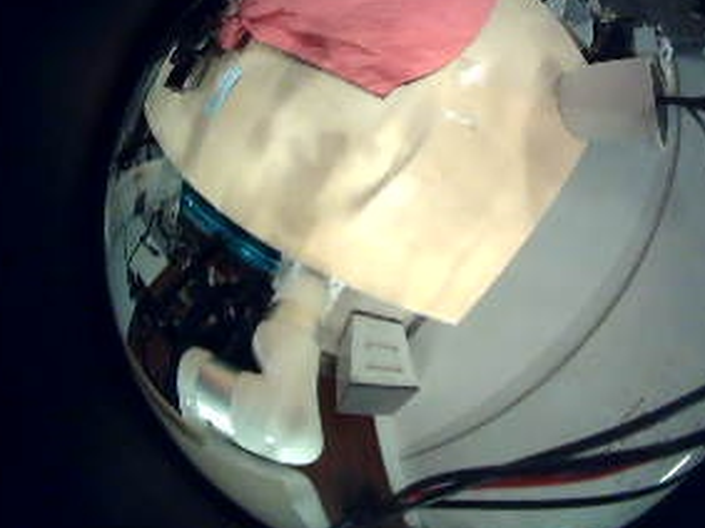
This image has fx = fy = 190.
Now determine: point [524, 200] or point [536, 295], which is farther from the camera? Point [536, 295] is the farther one.
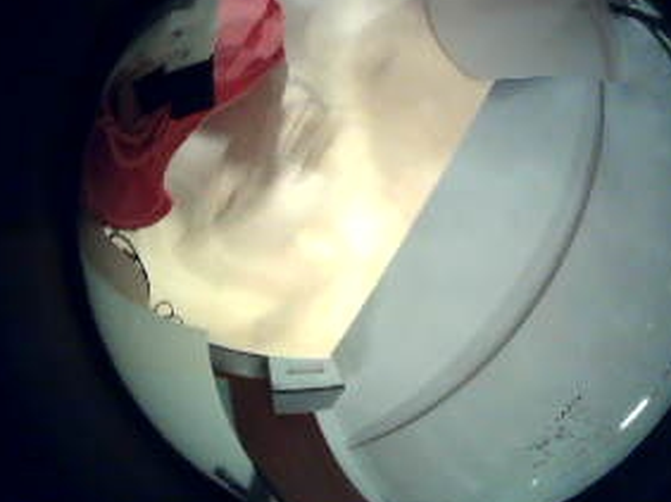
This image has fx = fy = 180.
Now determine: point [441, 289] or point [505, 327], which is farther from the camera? Point [441, 289] is the farther one.
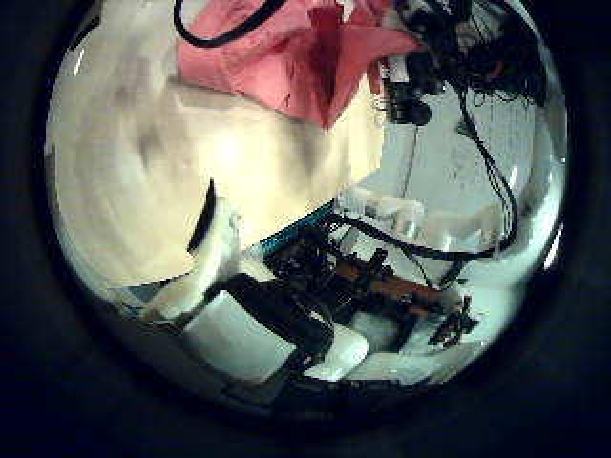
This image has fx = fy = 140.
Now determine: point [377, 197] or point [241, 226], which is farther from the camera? Point [377, 197] is the farther one.
